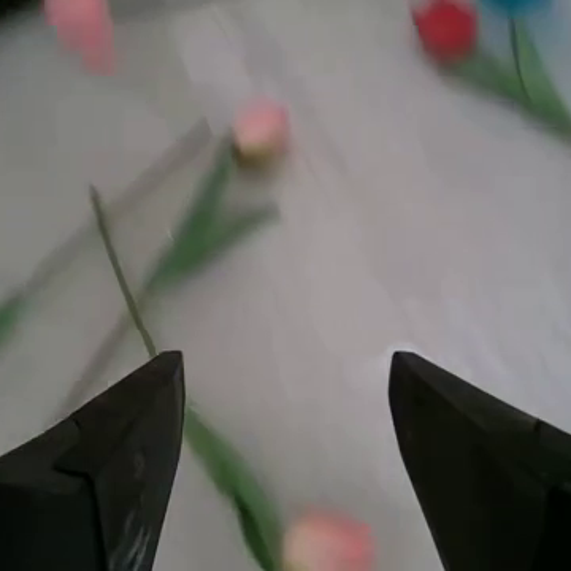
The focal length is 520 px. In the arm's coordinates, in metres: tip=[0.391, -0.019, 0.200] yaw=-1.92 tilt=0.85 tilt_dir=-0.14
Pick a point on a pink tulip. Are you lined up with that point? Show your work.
Pink tulip: pixel (325, 543)
Where the gripper would land if lowered vertically: (345, 483)
Gap right in the picture: about -0.010 m
Gap up in the picture: about -0.029 m
Picture right, in the arm's axes = (cos(yaw), sin(yaw)) = (cos(-1.92), sin(-1.92)) = (-0.342, -0.940)
Picture up, in the arm's axes = (-sin(yaw), cos(yaw)) = (0.940, -0.342)
Move = gap right * picture right + gap up * picture up = -0.010 * (-0.342, -0.940) + (-0.029) * (0.940, -0.342) = (-0.024, 0.019) m
Goal = tip + move = (0.391, -0.019) + (-0.024, 0.019) = (0.367, 0.000) m
Length of the move = sqrt((-0.024)^2 + 0.019^2) = 0.031 m
Lined up (within 0.02 m)? 0.031 >= 0.02, so no
